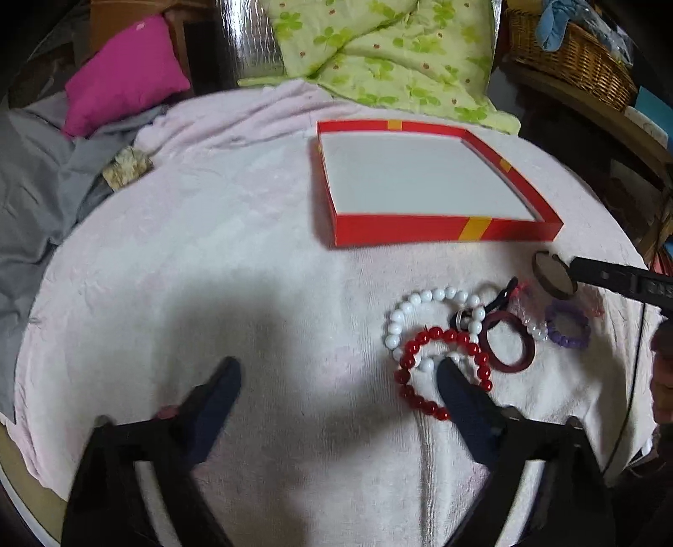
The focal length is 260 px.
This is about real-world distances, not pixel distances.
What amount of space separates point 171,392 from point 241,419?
56 millimetres

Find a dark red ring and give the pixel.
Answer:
[509, 365]

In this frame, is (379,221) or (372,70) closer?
(379,221)

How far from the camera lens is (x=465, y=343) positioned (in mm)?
145

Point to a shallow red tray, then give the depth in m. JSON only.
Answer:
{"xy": [445, 226], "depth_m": 0.198}

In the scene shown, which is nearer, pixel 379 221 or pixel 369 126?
pixel 379 221

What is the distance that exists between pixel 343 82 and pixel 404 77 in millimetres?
183

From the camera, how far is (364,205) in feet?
0.787

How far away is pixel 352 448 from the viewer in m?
0.126

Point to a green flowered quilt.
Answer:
(390, 55)

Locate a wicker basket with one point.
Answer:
(576, 50)

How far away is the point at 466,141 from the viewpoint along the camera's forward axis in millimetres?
361

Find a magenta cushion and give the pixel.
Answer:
(122, 71)

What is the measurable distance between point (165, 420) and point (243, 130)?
499mm

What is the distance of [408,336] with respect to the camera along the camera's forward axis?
166 mm

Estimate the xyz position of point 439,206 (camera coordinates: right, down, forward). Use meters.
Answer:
(0.106, -0.085, 0.242)

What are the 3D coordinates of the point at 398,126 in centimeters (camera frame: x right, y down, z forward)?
(10.3, -26.7, 35.6)

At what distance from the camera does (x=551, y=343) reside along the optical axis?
15.3 centimetres

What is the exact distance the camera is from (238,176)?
296 millimetres

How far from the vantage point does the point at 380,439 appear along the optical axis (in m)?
0.128

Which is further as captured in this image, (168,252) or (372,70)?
(372,70)

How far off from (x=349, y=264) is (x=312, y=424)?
0.122 m
